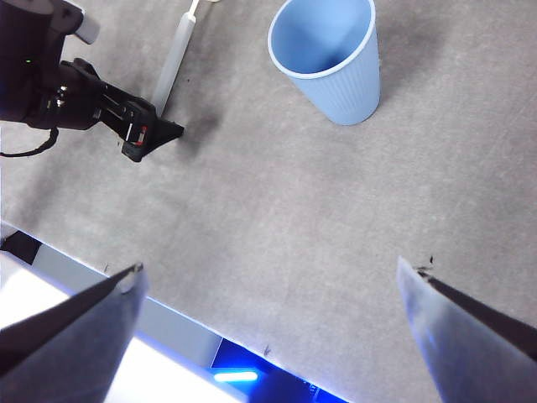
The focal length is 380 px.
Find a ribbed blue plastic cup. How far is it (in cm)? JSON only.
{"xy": [321, 39], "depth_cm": 34.0}
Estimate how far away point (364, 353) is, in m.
0.311
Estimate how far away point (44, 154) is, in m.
0.537
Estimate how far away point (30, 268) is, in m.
0.493
